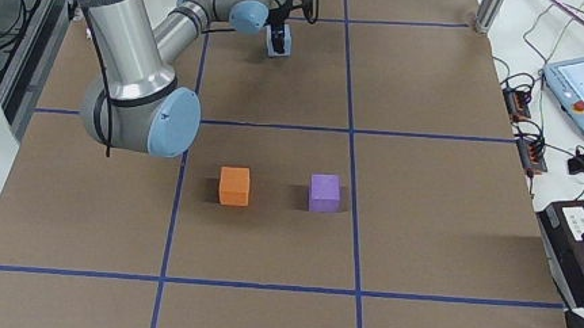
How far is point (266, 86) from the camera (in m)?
1.313
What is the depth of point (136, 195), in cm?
112.6
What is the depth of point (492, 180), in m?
1.151
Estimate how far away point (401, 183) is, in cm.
114.8
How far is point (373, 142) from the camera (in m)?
1.217
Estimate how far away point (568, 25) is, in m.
1.590
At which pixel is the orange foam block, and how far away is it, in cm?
(235, 183), 107.1 cm
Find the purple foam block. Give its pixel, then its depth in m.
(325, 187), 1.071 m
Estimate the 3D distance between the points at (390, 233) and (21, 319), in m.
0.766
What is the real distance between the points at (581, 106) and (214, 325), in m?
1.131
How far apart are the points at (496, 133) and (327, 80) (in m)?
0.436
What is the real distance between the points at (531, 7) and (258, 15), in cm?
108.9
